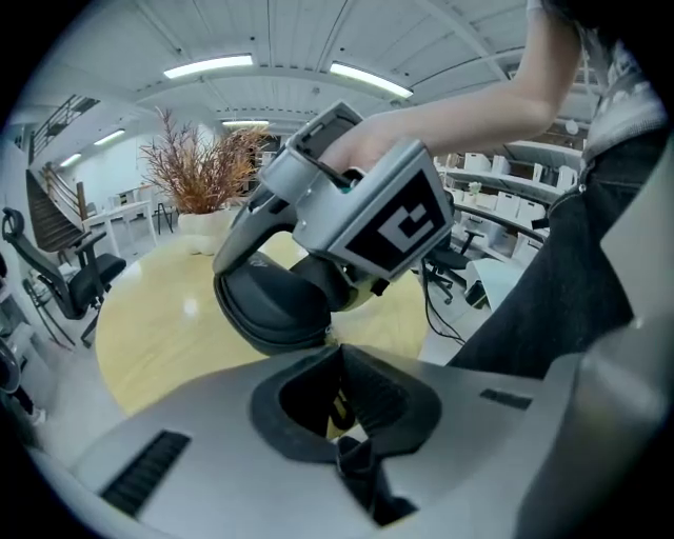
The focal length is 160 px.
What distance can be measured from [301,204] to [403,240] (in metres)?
0.07

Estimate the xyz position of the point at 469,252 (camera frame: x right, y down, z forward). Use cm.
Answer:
(160.3, -18.4, 160.9)

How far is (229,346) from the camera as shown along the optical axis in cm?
11.8

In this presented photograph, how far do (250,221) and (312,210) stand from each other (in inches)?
2.49

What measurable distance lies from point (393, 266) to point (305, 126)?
0.13m

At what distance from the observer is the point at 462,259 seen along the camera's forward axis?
133.8 centimetres

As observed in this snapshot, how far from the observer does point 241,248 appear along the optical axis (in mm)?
125

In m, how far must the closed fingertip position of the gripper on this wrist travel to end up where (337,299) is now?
0.04

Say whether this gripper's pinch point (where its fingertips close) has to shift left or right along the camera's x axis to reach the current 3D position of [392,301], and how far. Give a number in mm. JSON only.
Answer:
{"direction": "right", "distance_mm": 69}

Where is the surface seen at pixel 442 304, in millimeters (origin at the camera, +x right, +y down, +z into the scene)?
(1101, 396, 1465)

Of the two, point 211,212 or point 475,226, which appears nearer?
point 211,212

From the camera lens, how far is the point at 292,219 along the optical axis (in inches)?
4.81

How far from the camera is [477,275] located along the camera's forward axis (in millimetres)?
636

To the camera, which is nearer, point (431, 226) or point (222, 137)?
point (431, 226)

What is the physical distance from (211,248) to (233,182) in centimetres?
12.9

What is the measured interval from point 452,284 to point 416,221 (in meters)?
2.15

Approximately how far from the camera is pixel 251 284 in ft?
0.41

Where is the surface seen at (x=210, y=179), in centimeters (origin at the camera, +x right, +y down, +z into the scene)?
(-21.4, -14.8, 20.3)

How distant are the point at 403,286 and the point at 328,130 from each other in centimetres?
24.0

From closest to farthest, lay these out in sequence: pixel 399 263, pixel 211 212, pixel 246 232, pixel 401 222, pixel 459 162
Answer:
pixel 401 222 → pixel 399 263 → pixel 246 232 → pixel 211 212 → pixel 459 162

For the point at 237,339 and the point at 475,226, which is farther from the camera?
the point at 475,226

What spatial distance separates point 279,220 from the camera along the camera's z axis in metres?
0.12

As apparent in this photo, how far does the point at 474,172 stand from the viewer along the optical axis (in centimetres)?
137.9

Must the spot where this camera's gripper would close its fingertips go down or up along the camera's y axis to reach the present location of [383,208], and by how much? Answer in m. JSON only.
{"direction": "up", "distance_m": 0.080}

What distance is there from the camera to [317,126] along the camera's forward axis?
108mm

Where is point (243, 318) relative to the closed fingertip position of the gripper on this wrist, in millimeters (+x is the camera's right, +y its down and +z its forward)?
(-91, -8, 14)

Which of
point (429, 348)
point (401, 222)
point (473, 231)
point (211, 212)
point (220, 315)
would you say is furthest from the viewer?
point (473, 231)
